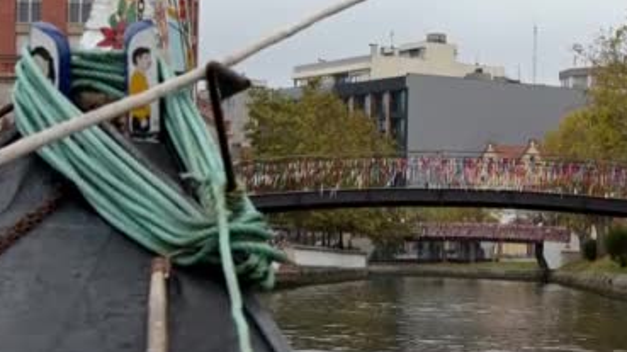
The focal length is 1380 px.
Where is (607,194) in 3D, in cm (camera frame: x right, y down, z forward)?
(619, 39, 2883)

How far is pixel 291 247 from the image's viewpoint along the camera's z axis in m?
45.3

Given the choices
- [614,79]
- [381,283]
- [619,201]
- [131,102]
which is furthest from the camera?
[381,283]

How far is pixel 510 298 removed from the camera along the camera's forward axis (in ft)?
120

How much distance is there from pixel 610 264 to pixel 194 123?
40.8 metres

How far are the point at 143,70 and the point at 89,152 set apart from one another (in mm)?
352

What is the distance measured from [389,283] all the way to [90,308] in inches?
1727

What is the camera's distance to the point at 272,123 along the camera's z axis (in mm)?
47978

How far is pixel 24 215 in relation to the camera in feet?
12.8

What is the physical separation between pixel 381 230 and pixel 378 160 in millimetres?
26992

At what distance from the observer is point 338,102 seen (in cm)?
5171

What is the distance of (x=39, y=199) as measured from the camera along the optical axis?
3.94 metres

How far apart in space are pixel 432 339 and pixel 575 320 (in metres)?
5.85

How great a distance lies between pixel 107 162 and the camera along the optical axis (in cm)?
379

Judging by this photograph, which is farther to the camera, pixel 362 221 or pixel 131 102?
pixel 362 221

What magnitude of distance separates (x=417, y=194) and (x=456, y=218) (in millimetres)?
45785

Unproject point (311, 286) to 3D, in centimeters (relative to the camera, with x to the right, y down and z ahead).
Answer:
(-5, 325, 4054)

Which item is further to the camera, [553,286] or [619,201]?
[553,286]

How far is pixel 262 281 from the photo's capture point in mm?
3525

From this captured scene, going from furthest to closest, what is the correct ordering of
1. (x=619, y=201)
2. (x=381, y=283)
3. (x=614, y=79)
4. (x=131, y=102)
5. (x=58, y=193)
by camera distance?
1. (x=381, y=283)
2. (x=614, y=79)
3. (x=619, y=201)
4. (x=58, y=193)
5. (x=131, y=102)

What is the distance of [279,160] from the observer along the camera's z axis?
28380mm

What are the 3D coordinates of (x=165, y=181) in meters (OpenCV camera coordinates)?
(-0.40, 0.01, 3.71)

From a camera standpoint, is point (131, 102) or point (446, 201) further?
point (446, 201)
